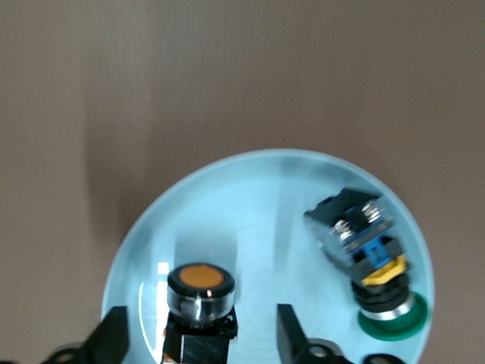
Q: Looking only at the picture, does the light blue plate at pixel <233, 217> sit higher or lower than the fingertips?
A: Higher.
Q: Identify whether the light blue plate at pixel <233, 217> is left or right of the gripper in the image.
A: right
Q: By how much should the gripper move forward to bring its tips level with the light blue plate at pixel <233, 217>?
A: Approx. 2 centimetres.
